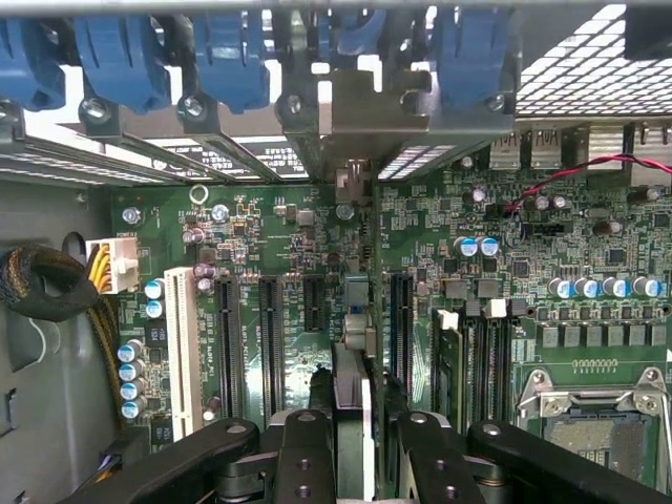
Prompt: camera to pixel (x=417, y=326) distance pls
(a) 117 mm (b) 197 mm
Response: (b) 197 mm

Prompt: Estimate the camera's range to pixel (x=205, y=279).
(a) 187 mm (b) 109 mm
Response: (a) 187 mm

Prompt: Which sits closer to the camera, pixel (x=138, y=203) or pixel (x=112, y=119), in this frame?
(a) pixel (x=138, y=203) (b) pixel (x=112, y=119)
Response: (b) pixel (x=112, y=119)

